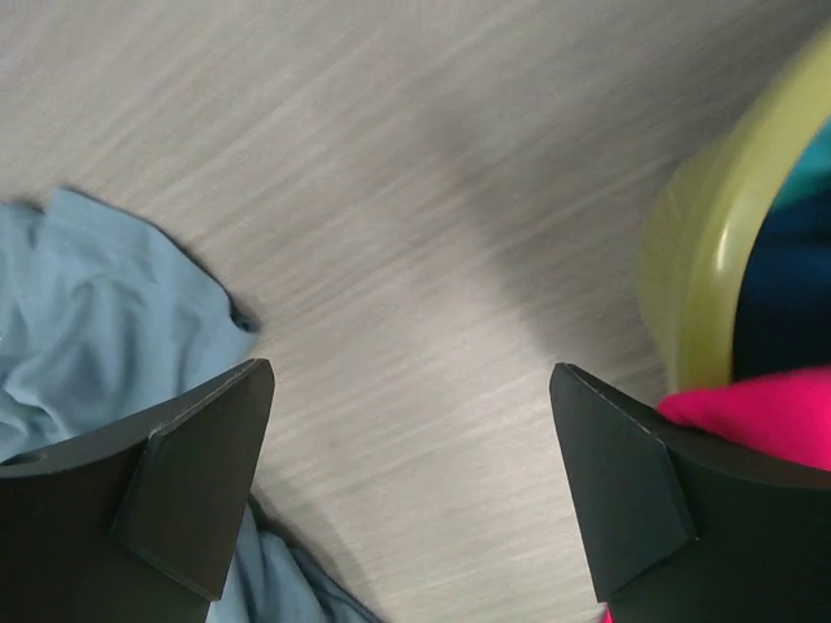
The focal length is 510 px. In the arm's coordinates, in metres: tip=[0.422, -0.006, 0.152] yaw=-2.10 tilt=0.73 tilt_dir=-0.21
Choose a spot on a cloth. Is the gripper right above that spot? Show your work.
Cloth: pixel (117, 325)
Where the gripper would land: (479, 299)
Offset right in the picture ≈ -0.234 m
Offset up in the picture ≈ -0.027 m
Picture right, in the arm's axes = (cos(yaw), sin(yaw)) = (cos(-2.10), sin(-2.10)) = (-0.505, -0.863)
Picture up, in the arm's axes = (-sin(yaw), cos(yaw)) = (0.863, -0.505)
Move = offset right * picture right + offset up * picture up = -0.234 * (-0.505, -0.863) + (-0.027) * (0.863, -0.505) = (0.095, 0.216) m
Target = tip + move = (0.422, -0.006) + (0.095, 0.216) = (0.517, 0.210) m
Distance to move = sqrt(0.095^2 + 0.216^2) = 0.236 m
Lined up (within 0.02 m)? 0.236 >= 0.02, so no
